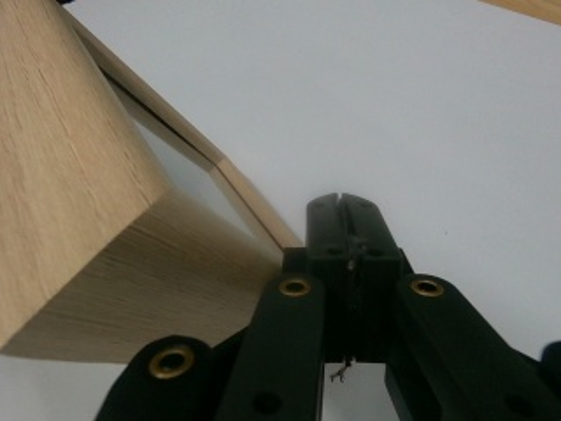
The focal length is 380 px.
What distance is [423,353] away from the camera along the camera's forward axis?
0.196 ft

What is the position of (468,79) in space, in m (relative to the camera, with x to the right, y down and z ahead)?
(0.131, -0.091, 0.256)

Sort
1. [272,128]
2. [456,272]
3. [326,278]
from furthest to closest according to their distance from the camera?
[272,128] → [456,272] → [326,278]

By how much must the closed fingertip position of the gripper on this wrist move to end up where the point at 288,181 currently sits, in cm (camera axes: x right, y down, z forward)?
(-1.0, -2.5, 10.7)

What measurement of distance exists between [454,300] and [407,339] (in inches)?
0.45

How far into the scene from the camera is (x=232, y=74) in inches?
11.50

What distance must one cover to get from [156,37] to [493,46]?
27.7 cm

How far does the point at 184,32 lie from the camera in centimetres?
34.0

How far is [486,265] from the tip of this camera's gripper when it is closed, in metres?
0.10

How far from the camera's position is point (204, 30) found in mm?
338

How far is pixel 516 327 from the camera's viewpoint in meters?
0.15

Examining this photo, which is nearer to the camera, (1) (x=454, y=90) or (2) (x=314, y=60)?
(1) (x=454, y=90)

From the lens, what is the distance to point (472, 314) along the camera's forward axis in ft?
0.21

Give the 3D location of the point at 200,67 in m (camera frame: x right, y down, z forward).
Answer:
(-0.063, -0.113, 0.304)

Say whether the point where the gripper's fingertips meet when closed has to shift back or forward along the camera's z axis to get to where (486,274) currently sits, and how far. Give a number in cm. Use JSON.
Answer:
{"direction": "forward", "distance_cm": 5.6}

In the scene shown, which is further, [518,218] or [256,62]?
[256,62]

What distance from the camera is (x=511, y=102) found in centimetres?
23.6

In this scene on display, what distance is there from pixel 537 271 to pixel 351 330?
13.0cm

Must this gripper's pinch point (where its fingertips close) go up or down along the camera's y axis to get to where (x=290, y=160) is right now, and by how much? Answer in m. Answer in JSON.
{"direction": "up", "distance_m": 0.039}

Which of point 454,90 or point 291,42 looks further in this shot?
point 291,42

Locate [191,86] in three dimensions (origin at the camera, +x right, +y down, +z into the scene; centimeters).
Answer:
(-6.6, -9.3, 28.8)

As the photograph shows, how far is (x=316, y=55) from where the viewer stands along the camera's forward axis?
11.67 inches

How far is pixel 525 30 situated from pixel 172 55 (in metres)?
0.28

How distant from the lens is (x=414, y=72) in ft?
0.88

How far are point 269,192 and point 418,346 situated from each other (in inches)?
6.26

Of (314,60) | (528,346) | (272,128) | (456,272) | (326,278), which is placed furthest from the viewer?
(314,60)
